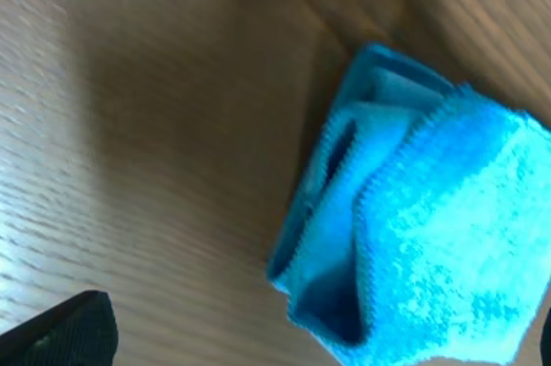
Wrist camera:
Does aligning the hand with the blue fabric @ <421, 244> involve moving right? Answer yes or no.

yes

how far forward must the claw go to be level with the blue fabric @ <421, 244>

Looks like 89 mm.

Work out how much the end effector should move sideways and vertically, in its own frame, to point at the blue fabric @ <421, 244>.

It's 42 mm to the right and 49 mm down in the gripper's frame.

